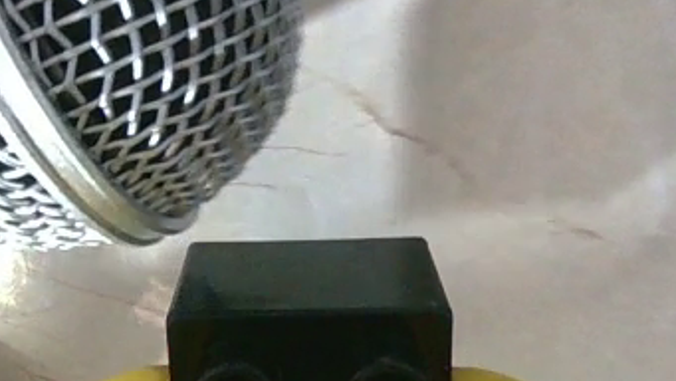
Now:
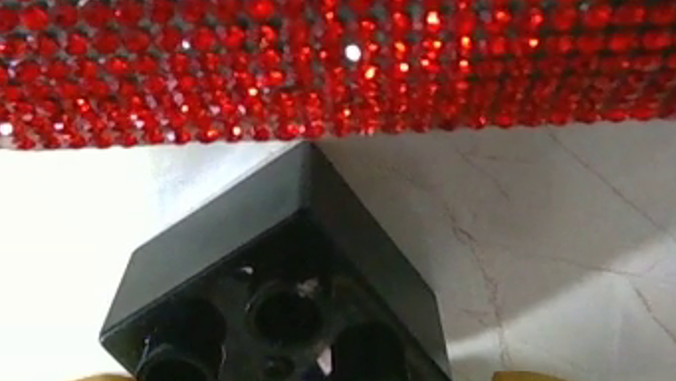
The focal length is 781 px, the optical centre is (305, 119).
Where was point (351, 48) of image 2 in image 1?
out of view
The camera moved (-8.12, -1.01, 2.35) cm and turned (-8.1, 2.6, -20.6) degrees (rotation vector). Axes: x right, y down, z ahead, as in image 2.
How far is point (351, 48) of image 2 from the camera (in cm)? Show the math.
Match in image 1: out of view, so can't triangulate
Estimated depth ≈ 5.4 cm
